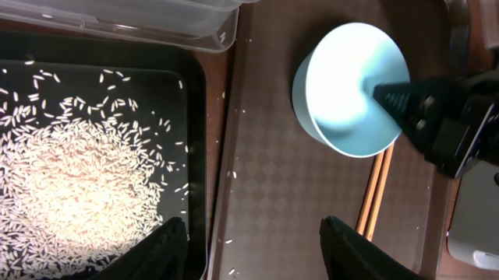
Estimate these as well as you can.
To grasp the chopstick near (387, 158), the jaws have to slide right.
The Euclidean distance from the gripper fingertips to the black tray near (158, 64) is 16.9 cm.
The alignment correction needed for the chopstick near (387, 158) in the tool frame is 16.1 cm to the right and 7.9 cm down.
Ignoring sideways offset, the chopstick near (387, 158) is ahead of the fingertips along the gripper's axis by 19.0 cm.
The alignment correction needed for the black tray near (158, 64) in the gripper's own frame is 7.8 cm to the left and 3.6 cm up.
